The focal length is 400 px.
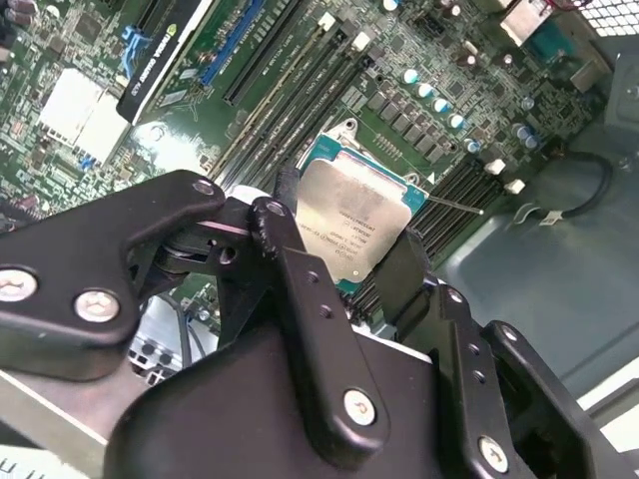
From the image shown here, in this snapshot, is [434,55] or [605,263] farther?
[434,55]

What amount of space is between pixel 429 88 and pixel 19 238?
0.228 metres

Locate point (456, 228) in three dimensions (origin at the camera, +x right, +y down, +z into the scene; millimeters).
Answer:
(99, -7, 282)

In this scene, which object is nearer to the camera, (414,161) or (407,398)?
(407,398)

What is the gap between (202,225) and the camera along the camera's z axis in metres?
0.099

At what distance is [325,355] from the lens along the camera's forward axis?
67mm

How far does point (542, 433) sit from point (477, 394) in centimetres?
2.7

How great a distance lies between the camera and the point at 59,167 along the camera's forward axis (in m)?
0.261

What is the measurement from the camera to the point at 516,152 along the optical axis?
0.264 metres

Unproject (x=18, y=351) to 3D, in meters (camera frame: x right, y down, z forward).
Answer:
(-0.041, 0.016, 0.053)

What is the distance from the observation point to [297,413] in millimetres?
64

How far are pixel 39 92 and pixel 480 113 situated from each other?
0.910 feet

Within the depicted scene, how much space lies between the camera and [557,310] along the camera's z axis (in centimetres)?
19.7

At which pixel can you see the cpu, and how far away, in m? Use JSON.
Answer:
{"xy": [354, 222], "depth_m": 0.143}

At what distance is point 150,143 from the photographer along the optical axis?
0.256 meters

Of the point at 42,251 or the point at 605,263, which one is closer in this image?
the point at 42,251

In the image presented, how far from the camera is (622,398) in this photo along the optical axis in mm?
150

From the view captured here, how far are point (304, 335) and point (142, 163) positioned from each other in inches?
9.17
